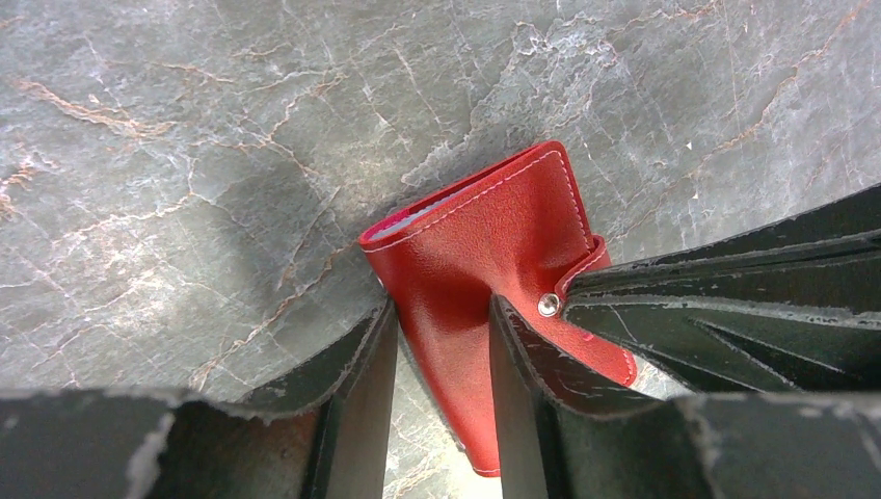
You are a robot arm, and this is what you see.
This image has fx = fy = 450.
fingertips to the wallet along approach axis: 1.3 cm.
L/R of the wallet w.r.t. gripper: Right.
